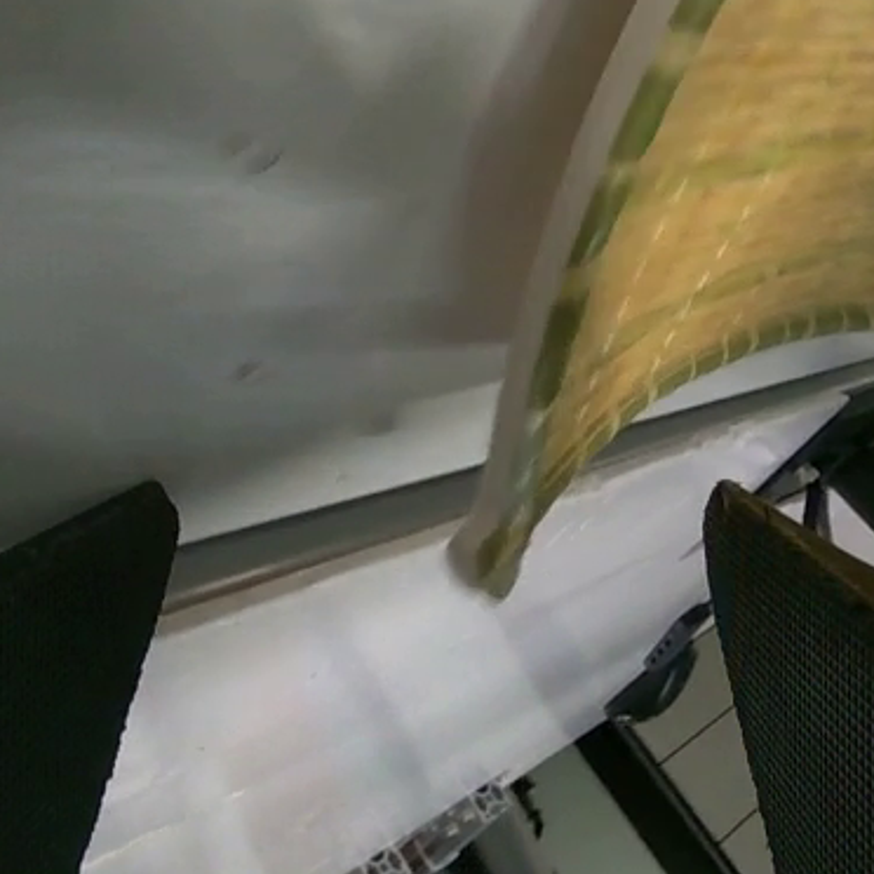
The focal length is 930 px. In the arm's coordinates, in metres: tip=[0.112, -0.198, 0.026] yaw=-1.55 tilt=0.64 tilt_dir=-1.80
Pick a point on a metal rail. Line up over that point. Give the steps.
Metal rail: pixel (327, 522)
Where the gripper would land: (359, 398)
Offset right in the image ≈ -0.013 m
Offset up in the image ≈ -0.039 m
Image right, in the arm's axes = (cos(yaw), sin(yaw)) = (cos(-1.55), sin(-1.55)) = (0.021, -1.000)
Image up, in the arm's axes = (-sin(yaw), cos(yaw)) = (1.000, 0.021)
Move = offset right · image right + offset up · image up = -0.013 · (0.021, -1.000) + (-0.039) · (1.000, 0.021) = (-0.039, 0.012) m
Target = tip + move = (0.112, -0.198) + (-0.039, 0.012) = (0.073, -0.186) m
Distance to move = √((-0.039)² + 0.012²) = 0.041 m
Lined up already (within 0.02 m)? 0.041 ≥ 0.02, so no
